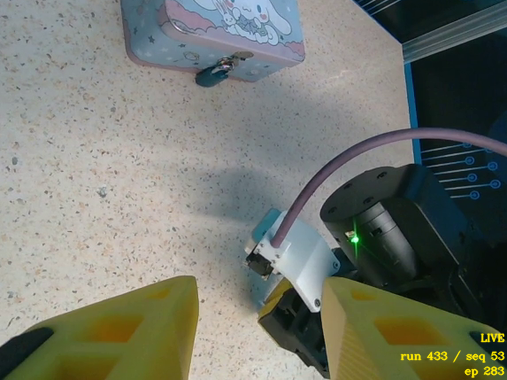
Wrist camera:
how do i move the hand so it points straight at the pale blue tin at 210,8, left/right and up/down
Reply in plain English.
4.3 cm left and 6.0 cm up to line up with the pale blue tin at 210,8.

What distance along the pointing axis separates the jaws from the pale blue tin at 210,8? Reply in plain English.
Around 25.0 cm to go.

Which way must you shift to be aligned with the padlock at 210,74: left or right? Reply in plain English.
Should be left.

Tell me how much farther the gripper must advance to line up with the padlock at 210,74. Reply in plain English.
Estimated 28.3 cm.

